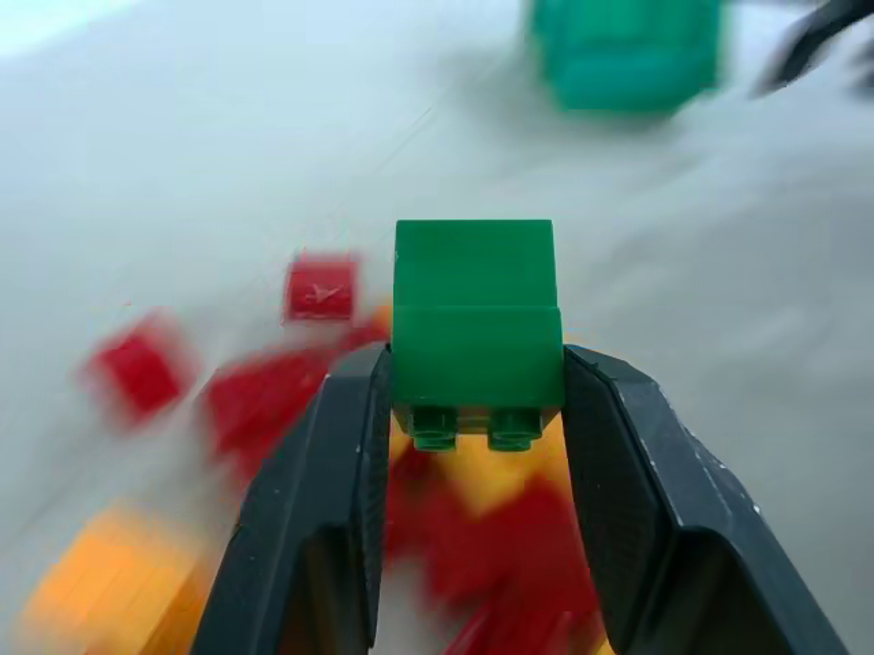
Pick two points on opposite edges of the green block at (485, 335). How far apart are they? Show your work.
Physical size: about 3.1 cm
Edge pixels: (392, 335), (561, 335)
Size in the image = 561 - 392 = 169 px
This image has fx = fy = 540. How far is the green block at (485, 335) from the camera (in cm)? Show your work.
Distance from the camera = focal length * physical size / size in the image = 540 * 3.1 / 169 = 9.9 cm
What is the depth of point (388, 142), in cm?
38.5
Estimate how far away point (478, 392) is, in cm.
9.6
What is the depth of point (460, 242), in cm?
10.6
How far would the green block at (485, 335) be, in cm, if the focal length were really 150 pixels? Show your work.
Distance from the camera = focal length * physical size / size in the image = 150 * 3.1 / 169 = 2.8 cm
